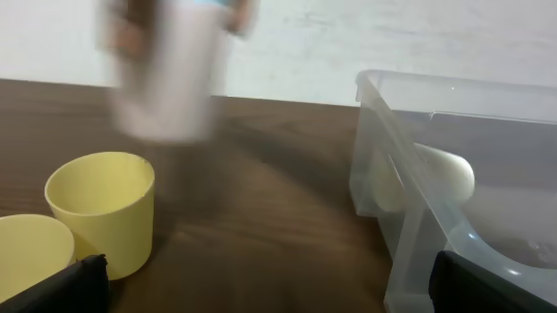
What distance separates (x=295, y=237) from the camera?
1.094 ft

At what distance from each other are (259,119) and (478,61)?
0.380 m

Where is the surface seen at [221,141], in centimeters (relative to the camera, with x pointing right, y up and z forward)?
(-8.0, 2.0, 47.1)

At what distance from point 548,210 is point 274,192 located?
1.055ft

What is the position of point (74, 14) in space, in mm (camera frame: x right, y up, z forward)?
(-327, 228, 519)

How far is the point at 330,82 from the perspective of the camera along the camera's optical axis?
0.586 m

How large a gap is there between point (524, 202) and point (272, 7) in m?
0.430

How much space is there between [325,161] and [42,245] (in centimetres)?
32.5

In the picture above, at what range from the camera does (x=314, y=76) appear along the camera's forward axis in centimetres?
58.0

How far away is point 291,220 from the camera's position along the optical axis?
353mm

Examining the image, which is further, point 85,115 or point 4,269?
point 85,115

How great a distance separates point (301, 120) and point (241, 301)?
0.341 m

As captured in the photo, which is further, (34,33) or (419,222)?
(34,33)

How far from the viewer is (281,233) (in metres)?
0.337

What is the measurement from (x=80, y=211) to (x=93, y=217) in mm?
55

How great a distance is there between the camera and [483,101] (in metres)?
0.376

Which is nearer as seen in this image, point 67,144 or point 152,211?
point 152,211

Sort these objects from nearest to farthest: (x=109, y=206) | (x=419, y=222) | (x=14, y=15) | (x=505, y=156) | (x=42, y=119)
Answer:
(x=419, y=222) < (x=109, y=206) < (x=505, y=156) < (x=42, y=119) < (x=14, y=15)

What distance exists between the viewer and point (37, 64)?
0.561 m

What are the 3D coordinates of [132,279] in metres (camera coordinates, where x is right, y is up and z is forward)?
(-0.120, -0.101, 0.273)

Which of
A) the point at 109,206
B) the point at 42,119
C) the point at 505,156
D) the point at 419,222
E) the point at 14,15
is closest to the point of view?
the point at 419,222

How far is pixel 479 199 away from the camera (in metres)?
0.412

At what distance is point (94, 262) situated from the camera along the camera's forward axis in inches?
3.53
